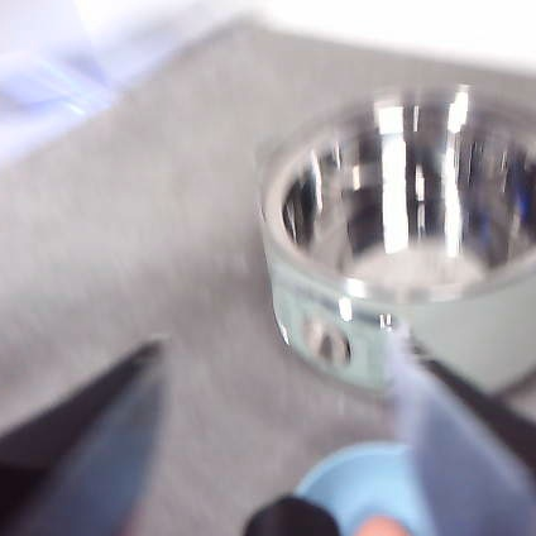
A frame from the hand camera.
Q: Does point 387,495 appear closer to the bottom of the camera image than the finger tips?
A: Yes.
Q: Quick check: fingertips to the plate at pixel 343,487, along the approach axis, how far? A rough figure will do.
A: Roughly 0.17 meters.
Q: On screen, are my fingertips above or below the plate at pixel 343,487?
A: The fingertips appear above the plate at pixel 343,487 in the picture.
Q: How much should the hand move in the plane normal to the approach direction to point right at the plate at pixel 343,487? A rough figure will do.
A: It's 0.04 meters to the right and 0.21 meters down in the gripper's frame.
